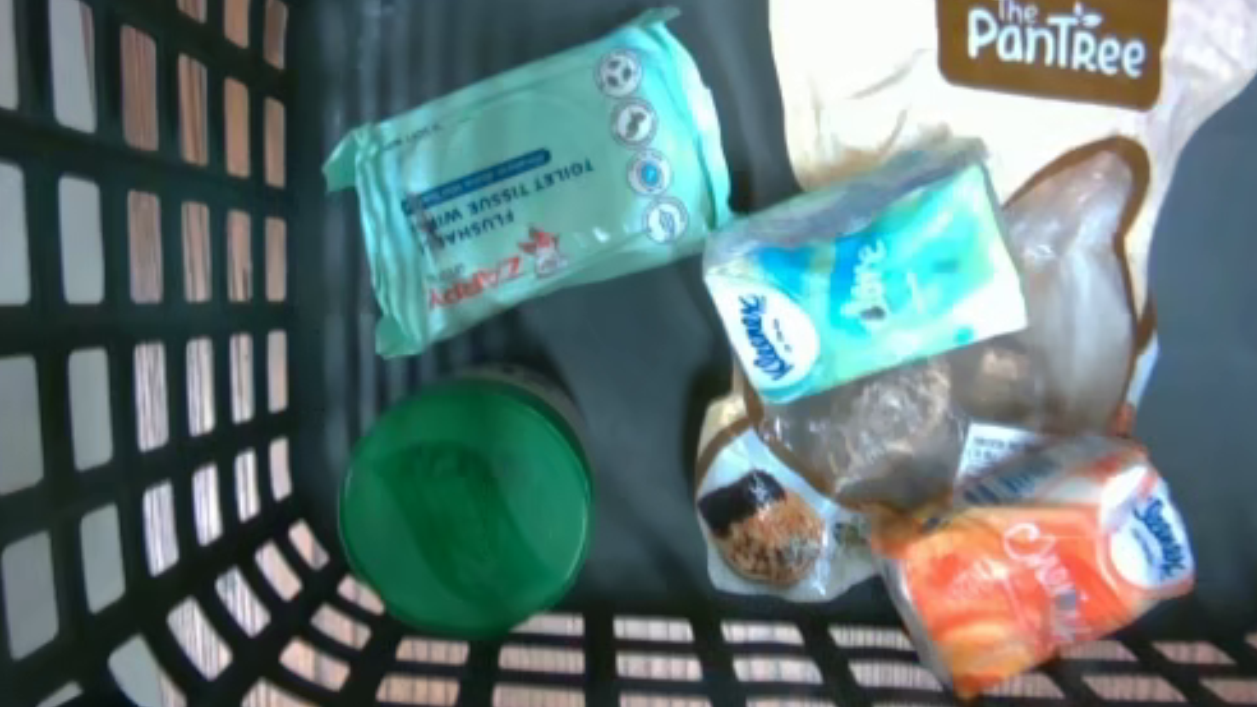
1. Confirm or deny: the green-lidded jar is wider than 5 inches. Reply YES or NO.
NO
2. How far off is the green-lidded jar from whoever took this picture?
8.2 inches
